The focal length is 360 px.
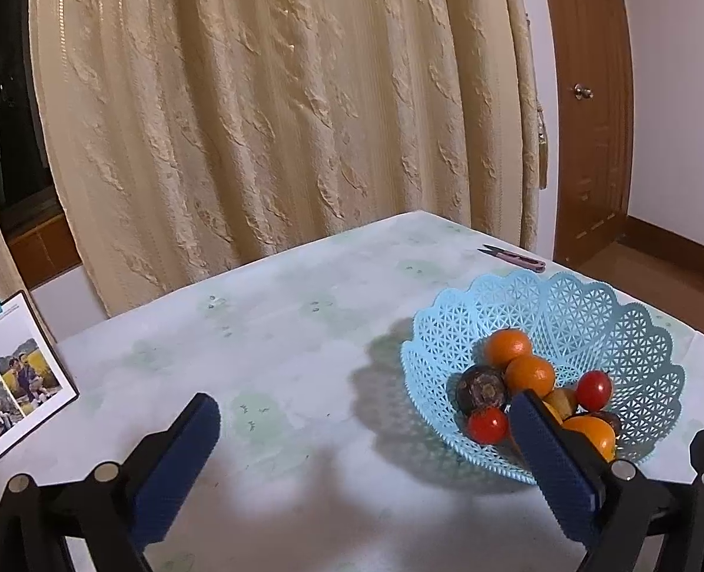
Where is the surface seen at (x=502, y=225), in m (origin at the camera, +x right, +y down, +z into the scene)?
(0.426, -0.174, 0.955)

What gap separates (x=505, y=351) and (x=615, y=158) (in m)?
2.013

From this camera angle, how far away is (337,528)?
0.620 feet

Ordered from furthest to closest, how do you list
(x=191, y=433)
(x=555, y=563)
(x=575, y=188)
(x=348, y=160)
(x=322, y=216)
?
(x=575, y=188), (x=348, y=160), (x=322, y=216), (x=555, y=563), (x=191, y=433)

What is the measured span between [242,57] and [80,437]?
0.690 m

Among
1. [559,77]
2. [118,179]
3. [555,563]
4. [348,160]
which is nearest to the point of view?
[555,563]

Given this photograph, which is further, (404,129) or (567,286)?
(404,129)

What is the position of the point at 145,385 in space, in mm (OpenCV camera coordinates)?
(-220, 105, 330)

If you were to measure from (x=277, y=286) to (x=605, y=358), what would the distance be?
383mm

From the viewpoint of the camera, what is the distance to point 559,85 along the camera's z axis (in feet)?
3.639

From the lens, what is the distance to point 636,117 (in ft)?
4.996

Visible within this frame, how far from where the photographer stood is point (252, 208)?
2.061ft

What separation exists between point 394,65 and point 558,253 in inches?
49.13

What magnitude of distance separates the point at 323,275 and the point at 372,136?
467mm

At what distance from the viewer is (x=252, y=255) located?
71.6 cm

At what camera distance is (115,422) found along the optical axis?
0.286 metres

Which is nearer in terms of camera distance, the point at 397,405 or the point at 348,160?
the point at 397,405

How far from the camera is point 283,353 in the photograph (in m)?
0.350

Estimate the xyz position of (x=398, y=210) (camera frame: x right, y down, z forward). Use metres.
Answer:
(0.112, -0.184, 0.871)

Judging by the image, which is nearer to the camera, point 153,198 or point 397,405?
point 397,405

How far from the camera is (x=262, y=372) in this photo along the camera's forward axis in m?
0.329

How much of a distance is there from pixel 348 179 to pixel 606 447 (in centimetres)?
76.3

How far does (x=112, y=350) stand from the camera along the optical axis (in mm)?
389
